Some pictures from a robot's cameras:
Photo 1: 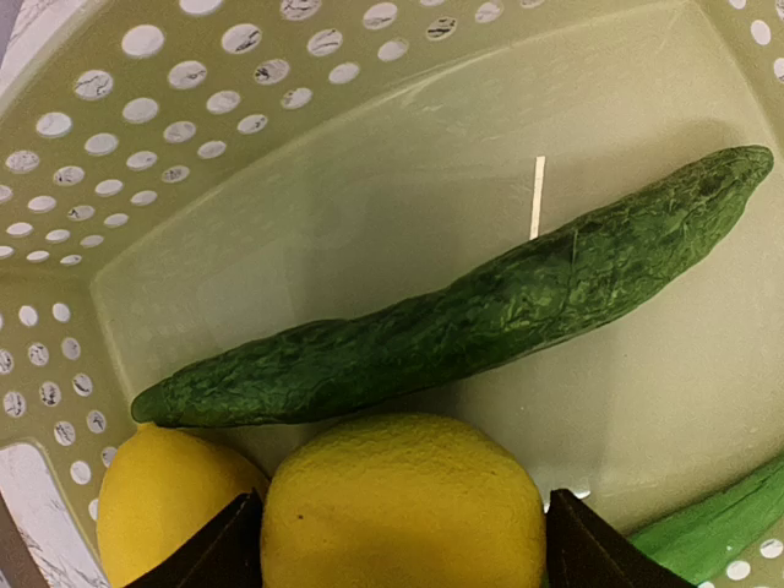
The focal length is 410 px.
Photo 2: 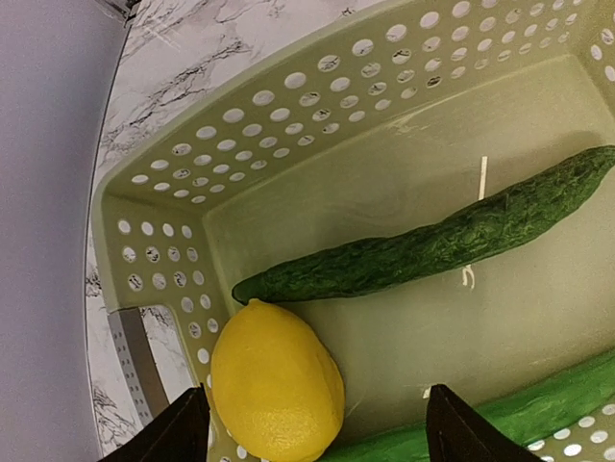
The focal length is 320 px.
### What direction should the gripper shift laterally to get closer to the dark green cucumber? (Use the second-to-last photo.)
right

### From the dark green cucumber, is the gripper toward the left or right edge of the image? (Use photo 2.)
left

